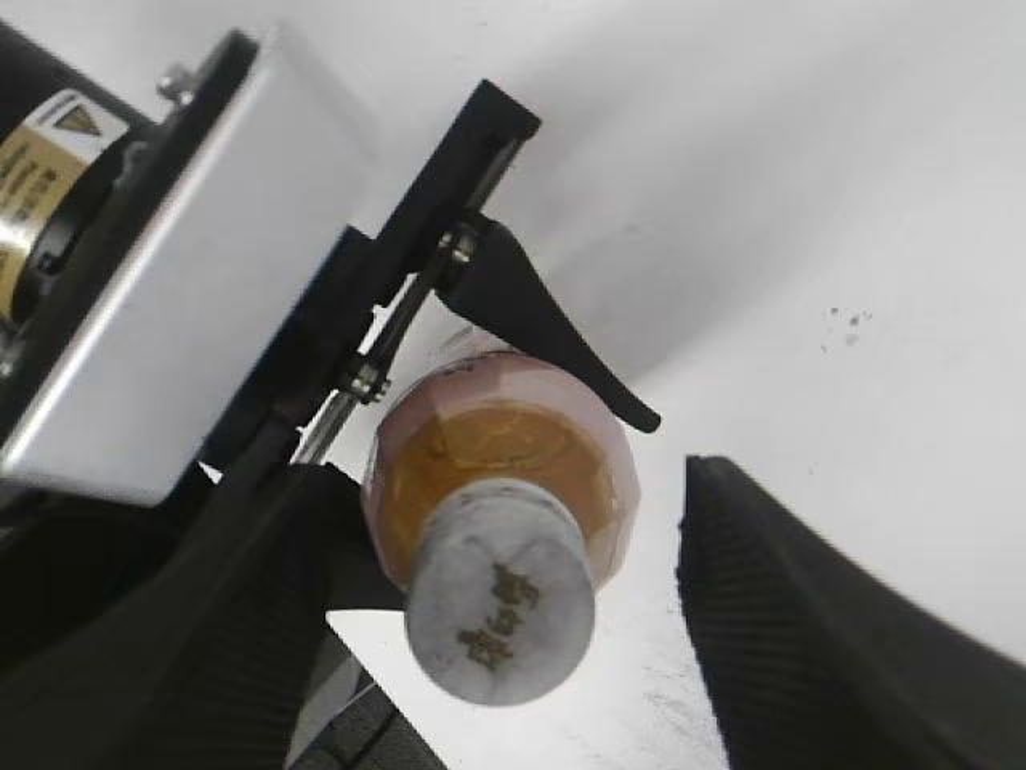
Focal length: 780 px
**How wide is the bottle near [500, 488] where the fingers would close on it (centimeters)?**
I'd estimate 5.5 cm.

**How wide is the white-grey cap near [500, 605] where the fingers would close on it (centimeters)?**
I'd estimate 2.7 cm.

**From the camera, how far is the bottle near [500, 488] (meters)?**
Around 0.128 m.

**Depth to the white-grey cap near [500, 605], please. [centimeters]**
Around 11.6 cm.

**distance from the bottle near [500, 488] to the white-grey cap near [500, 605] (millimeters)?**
It comes to 19 mm.

